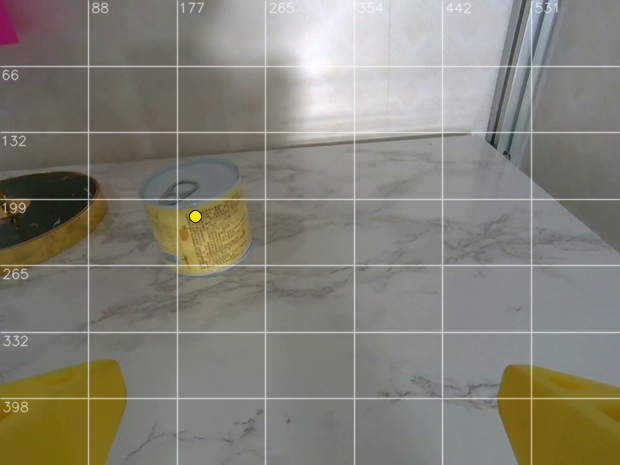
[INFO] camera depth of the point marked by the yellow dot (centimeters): 26
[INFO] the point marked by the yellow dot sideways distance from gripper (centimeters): 8 left
